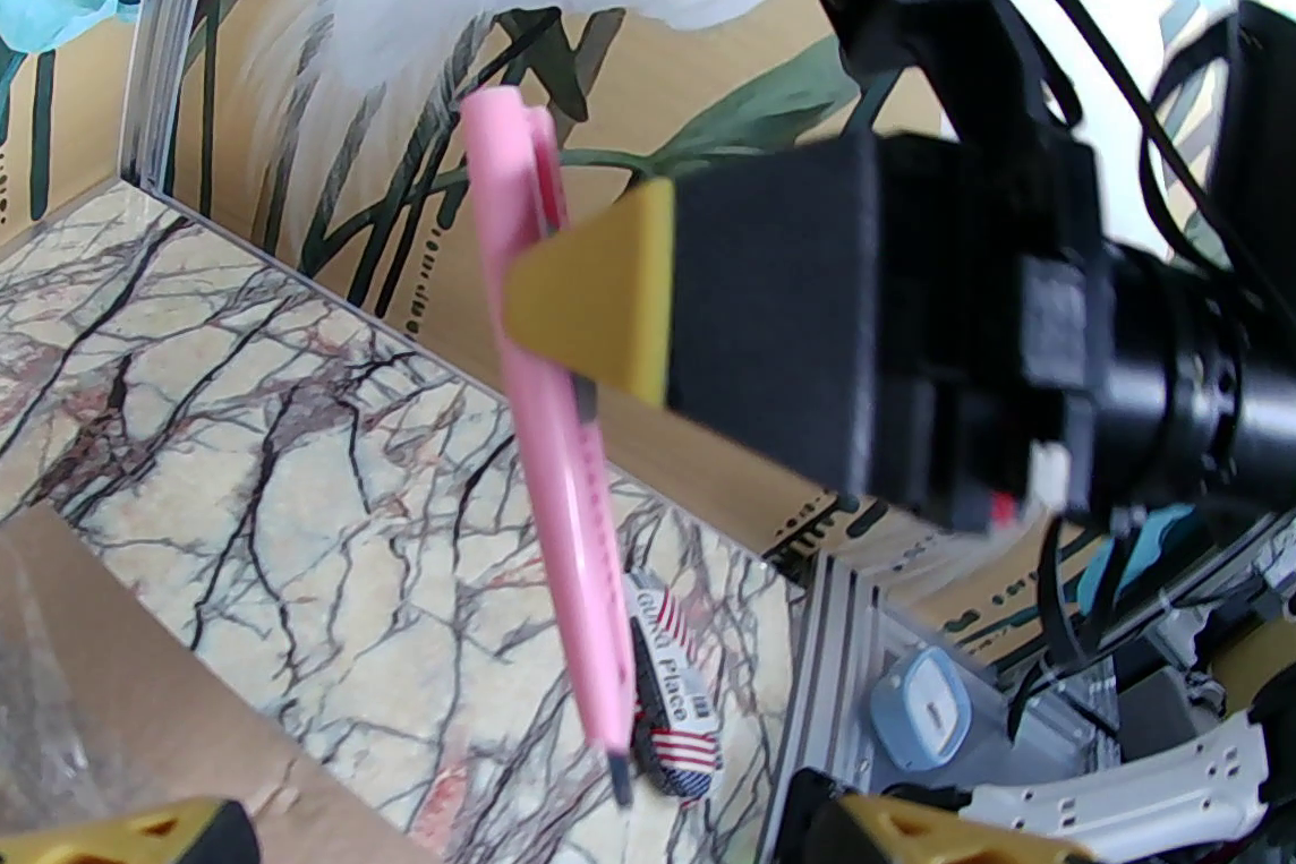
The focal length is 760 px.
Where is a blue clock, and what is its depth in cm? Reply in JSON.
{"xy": [919, 708], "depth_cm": 51.8}
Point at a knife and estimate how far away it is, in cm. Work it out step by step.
Pixel: (556, 481)
Edge pixels: (519, 452), (601, 439)
Span in pixels = √((601 - 519)² + (452 - 439)²) = 83 px
Actual span ≈ 1.7 cm
Distance = focal length × actual span / span in pixels = 760 × 1.7 / 83 = 15.6 cm
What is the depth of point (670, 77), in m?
0.438
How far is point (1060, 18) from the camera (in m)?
0.300
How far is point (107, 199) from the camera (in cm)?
54.3
